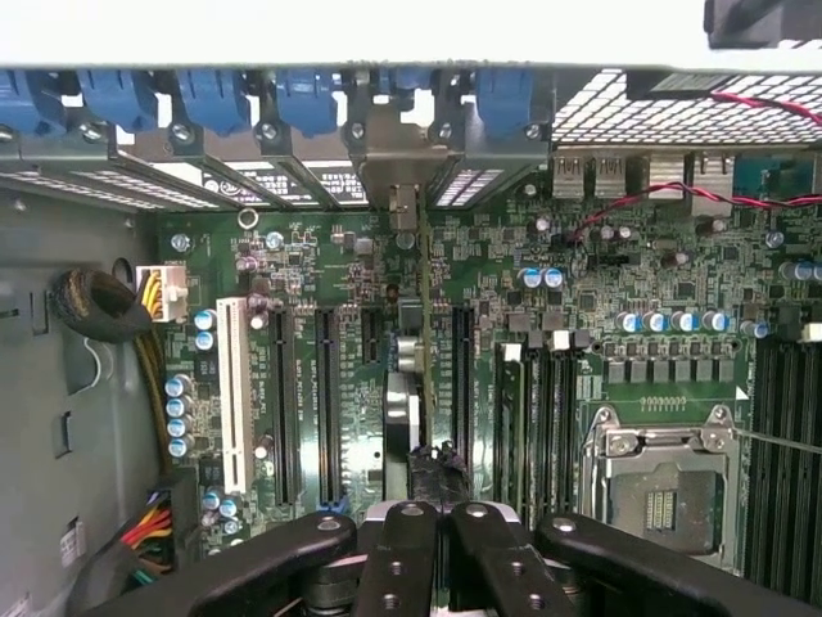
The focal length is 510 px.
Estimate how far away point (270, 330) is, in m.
0.225
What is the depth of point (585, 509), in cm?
23.9
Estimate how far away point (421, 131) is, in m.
0.118
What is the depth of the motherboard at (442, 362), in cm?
23.7
